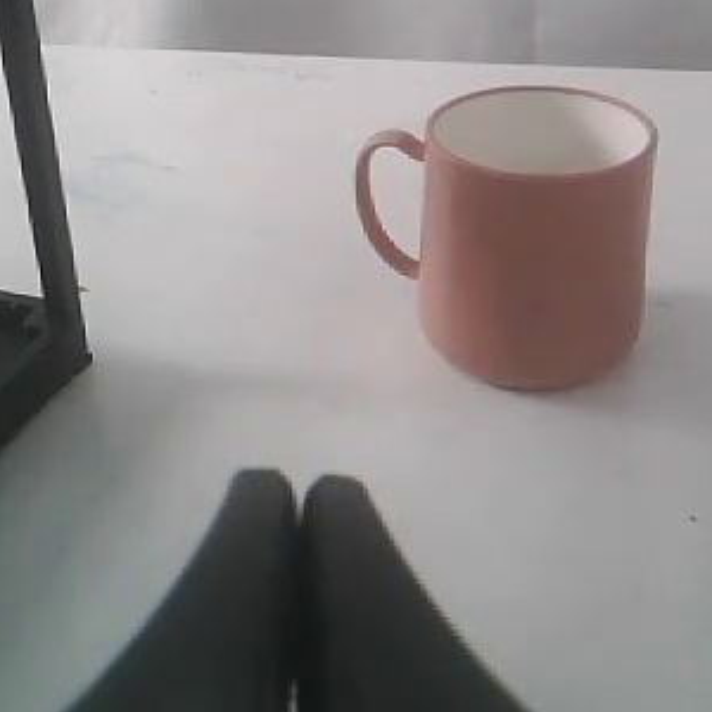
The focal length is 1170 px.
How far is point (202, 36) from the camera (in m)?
0.86
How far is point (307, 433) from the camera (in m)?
0.42
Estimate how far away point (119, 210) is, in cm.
58.1
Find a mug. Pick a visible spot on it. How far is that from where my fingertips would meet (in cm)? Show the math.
Where the fingertips would meet: pixel (290, 560), depth ≈ 12.0 cm
Mug: pixel (537, 240), depth ≈ 39.9 cm
Forward = object depth − fingertip depth = 39.9 − 12.0 = 27.9 cm
Right of the fingertips ≈ 8.3 cm
Down from the fingertips ≈ -3.5 cm
Straight-line distance = √(forward² + right² + down²) = √(27.9² + 8.3² + (-3.5)²) = 29.3 cm
